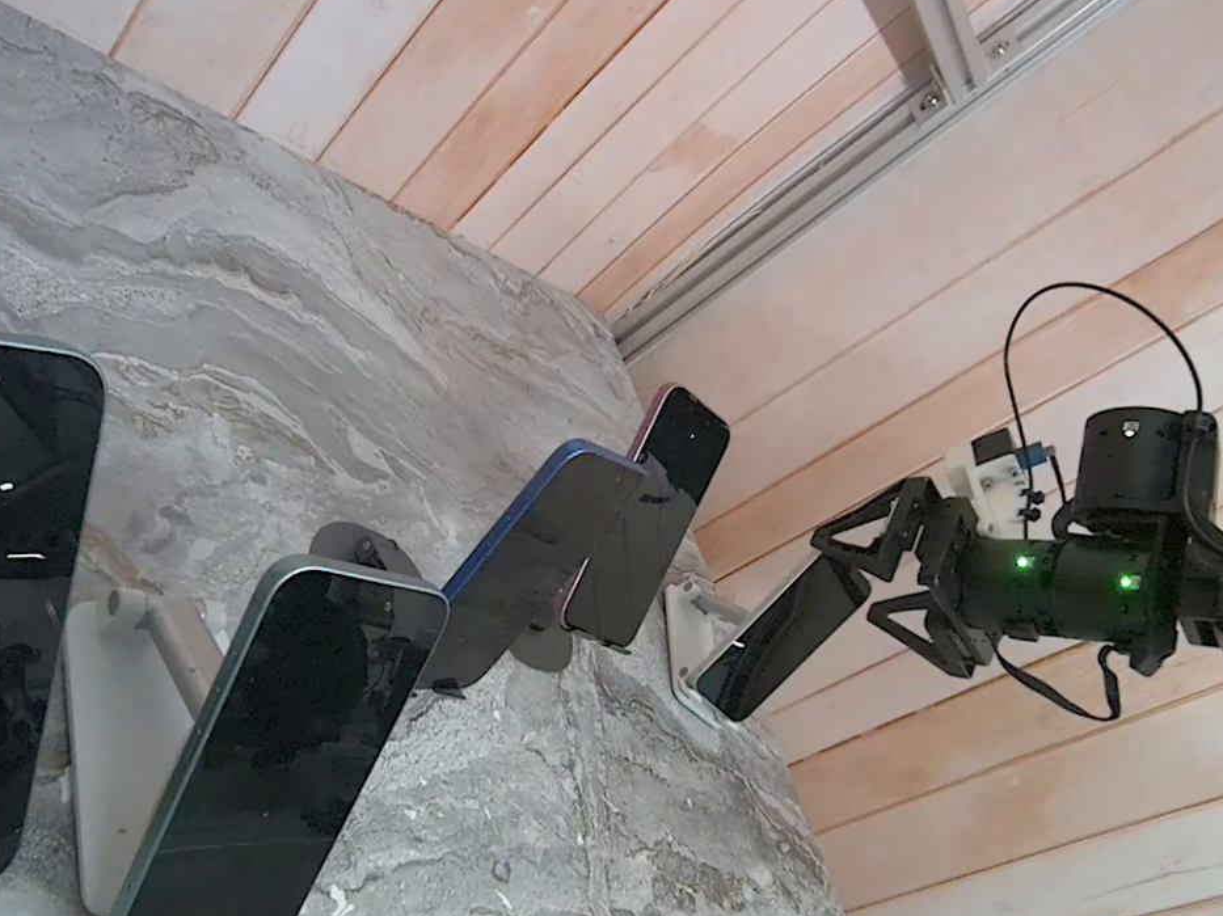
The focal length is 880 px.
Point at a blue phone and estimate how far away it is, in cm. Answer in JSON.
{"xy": [562, 510], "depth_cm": 39.1}
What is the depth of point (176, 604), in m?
0.339
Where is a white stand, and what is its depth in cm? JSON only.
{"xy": [143, 651], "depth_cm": 34.1}
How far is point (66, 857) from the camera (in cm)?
29.9
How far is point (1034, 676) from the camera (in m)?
0.752
